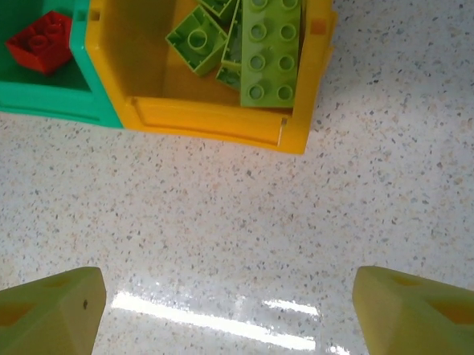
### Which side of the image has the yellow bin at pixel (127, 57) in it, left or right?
Left.

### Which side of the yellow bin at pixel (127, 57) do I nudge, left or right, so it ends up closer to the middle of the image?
Left.

